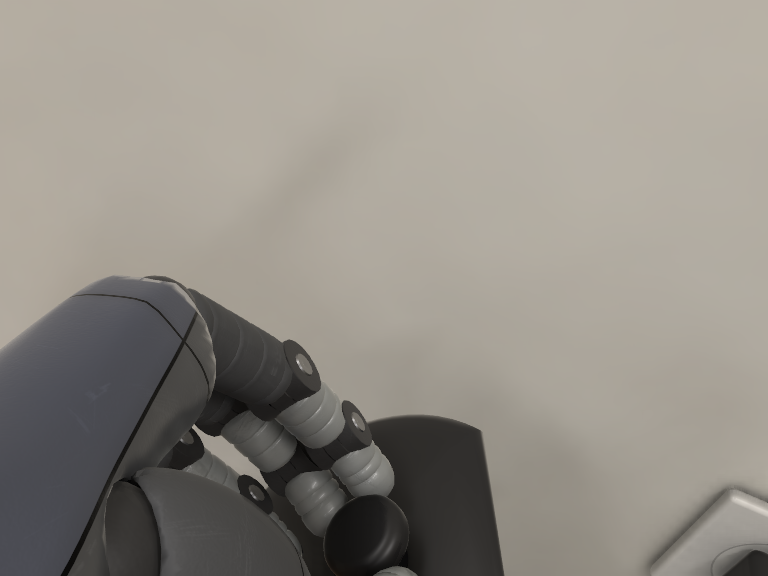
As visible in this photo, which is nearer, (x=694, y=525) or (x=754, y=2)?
(x=754, y=2)

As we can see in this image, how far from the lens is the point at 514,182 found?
29.3 cm

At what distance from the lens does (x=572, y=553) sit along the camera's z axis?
0.414 m

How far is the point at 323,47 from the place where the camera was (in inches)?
11.26

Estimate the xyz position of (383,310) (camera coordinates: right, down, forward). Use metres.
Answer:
(0.000, 0.012, 0.355)

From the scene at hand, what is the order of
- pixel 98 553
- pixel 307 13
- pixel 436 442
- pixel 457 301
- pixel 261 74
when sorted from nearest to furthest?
1. pixel 98 553
2. pixel 436 442
3. pixel 307 13
4. pixel 261 74
5. pixel 457 301

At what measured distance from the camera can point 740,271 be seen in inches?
11.20

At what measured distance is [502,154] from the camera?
288 mm

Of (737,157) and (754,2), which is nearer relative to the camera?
(754,2)

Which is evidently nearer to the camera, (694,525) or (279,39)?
(279,39)

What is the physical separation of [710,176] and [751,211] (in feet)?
0.072

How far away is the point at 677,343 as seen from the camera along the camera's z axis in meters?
0.312

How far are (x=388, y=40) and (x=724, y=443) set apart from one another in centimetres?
24.8

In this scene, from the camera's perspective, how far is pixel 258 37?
29.2cm

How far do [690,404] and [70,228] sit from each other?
34.4cm

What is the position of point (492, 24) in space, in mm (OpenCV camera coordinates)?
(41, -100, 261)

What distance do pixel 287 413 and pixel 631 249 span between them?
7.20 inches

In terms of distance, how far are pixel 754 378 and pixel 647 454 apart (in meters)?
0.070

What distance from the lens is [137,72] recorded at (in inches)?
12.61

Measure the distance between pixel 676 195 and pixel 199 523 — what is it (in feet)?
0.789

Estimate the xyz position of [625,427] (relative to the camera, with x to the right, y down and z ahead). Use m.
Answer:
(0.123, 0.071, 0.349)

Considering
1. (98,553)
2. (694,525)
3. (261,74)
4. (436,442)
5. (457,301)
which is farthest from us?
(694,525)

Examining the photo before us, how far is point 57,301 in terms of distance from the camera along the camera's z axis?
43.1 centimetres
